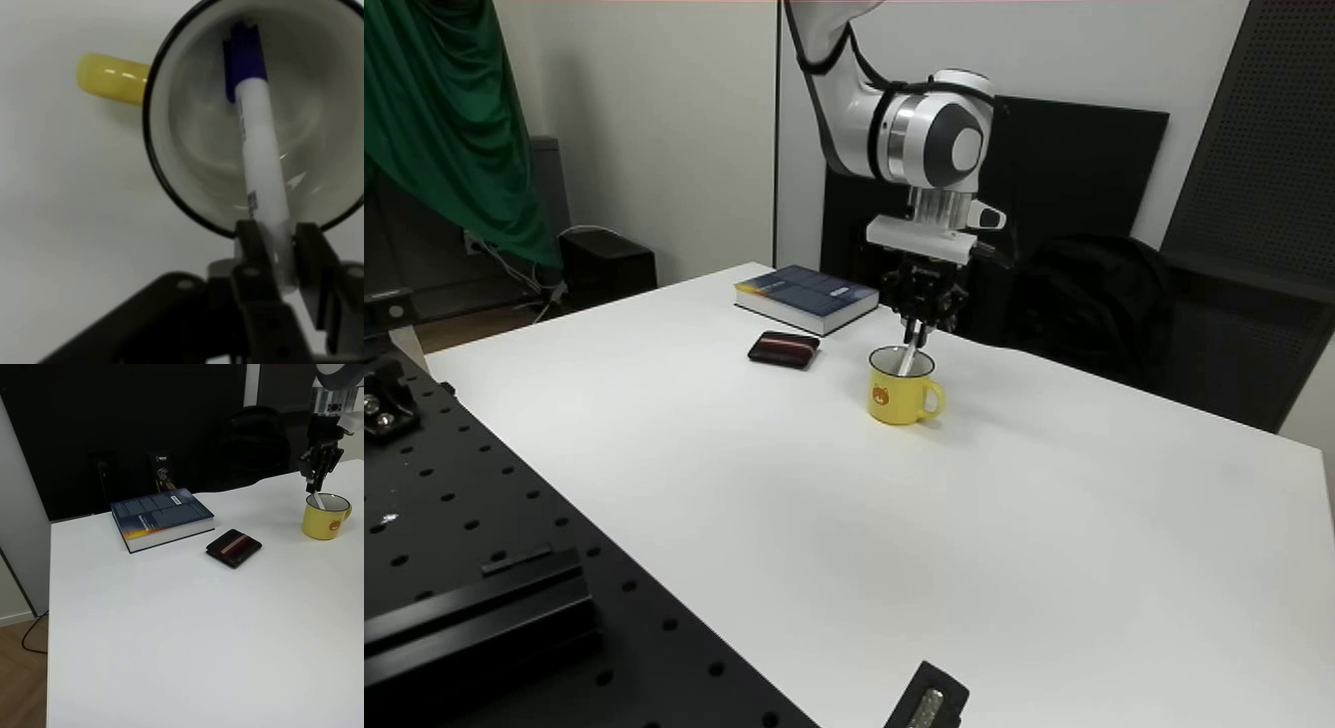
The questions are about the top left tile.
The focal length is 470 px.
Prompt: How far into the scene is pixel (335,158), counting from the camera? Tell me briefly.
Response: Roughly 210mm from the viewpoint.

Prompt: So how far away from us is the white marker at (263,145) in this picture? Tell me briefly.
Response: About 191mm.

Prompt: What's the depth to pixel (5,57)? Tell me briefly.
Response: I'd estimate 245mm.

